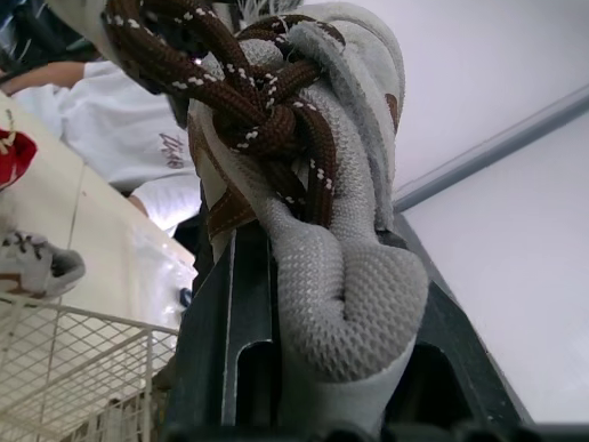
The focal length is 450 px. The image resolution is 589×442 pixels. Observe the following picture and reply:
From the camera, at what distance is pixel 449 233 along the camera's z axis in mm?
820

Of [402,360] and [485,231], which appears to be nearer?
[402,360]

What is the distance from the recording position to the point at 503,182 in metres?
0.798

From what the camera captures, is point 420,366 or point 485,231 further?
point 485,231

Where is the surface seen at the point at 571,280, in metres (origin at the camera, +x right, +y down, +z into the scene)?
(0.427, 0.092, 0.709)

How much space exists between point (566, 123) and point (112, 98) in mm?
894

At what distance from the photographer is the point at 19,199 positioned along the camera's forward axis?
0.478m

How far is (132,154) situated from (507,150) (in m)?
0.728

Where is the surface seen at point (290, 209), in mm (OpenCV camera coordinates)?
(-1, -2, 72)

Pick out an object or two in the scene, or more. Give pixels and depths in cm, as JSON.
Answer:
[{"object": "white shirt", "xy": [119, 123], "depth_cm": 95.6}]

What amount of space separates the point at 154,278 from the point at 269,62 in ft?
1.947

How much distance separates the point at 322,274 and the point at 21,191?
52.8 cm

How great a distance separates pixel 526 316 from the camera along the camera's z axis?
72.3cm

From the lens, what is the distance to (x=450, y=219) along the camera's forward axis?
82.1 cm

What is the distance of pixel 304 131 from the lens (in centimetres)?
7.2

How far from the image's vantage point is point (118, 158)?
923mm

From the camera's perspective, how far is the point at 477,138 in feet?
2.753

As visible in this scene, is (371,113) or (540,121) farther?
(540,121)
